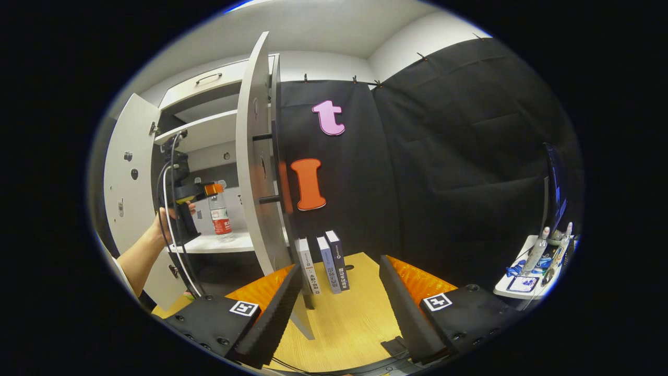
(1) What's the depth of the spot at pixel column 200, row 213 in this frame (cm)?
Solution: 61.4 centimetres
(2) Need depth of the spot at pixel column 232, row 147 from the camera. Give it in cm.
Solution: 64.9 centimetres
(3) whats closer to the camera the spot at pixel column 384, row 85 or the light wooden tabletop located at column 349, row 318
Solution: the light wooden tabletop located at column 349, row 318
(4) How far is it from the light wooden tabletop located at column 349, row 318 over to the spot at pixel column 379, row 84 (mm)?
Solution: 1585 millimetres
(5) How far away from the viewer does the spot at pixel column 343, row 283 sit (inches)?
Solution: 22.6 inches
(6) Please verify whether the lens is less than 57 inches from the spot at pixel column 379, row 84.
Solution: yes
